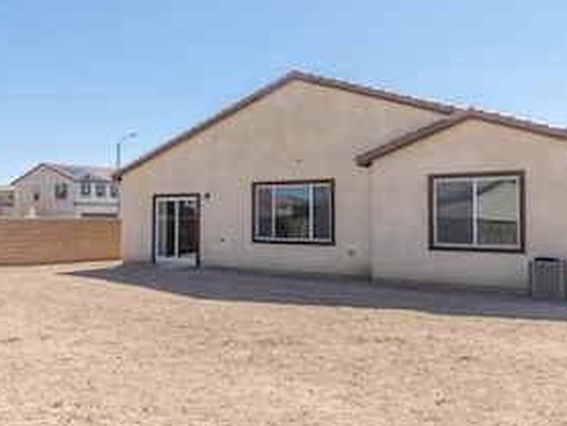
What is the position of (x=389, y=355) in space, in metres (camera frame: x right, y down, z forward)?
(1.24, 1.73, 7.40)

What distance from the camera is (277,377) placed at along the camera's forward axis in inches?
247

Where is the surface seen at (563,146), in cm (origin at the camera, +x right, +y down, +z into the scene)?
(548, -129, 1288)

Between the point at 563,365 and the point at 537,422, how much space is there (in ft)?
7.42

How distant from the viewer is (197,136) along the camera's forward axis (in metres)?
18.2

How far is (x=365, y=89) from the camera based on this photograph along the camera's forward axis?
15.8m

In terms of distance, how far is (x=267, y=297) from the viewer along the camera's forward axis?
12189mm

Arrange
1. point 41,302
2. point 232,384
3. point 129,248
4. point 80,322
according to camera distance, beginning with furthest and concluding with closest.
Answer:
1. point 129,248
2. point 41,302
3. point 80,322
4. point 232,384

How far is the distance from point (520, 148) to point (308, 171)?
207 inches

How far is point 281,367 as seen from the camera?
6.70 m

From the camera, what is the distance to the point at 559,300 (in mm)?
12069

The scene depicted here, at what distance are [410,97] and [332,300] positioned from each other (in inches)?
240

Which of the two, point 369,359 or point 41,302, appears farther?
point 41,302

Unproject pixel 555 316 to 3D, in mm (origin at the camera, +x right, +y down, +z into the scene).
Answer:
(4395, 1727, 10483)

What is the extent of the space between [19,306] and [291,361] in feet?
19.9

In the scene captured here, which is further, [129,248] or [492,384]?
[129,248]

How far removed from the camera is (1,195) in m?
73.3

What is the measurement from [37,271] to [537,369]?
15.2m

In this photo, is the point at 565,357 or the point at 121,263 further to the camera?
the point at 121,263

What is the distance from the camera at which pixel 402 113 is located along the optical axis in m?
15.5

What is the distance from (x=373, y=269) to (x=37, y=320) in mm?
8159

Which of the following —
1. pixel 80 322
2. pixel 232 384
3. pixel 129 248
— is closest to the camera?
pixel 232 384

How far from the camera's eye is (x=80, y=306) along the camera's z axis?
34.9ft
